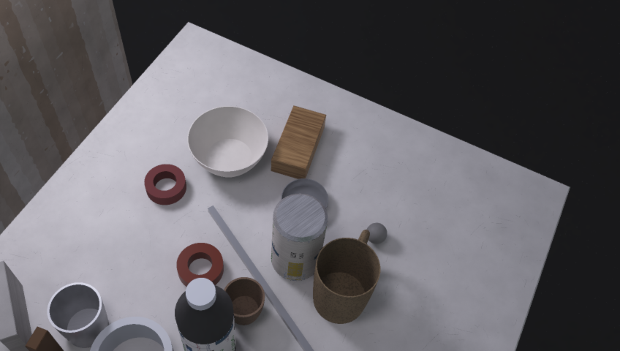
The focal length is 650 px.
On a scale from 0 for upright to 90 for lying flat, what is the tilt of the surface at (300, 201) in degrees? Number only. 90
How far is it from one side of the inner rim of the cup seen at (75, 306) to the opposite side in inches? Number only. 2.2
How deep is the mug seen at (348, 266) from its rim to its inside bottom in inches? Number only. 3.6
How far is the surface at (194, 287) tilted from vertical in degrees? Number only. 90
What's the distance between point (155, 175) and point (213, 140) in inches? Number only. 4.1
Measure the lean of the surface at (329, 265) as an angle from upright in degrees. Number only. 3
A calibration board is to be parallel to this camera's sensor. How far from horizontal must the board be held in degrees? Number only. 33
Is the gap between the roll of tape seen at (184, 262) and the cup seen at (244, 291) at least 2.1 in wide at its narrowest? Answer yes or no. no
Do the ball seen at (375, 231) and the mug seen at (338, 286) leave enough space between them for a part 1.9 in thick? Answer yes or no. no
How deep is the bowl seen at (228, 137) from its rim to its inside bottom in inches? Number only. 1.9
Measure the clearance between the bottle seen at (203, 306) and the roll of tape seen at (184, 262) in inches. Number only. 1.7
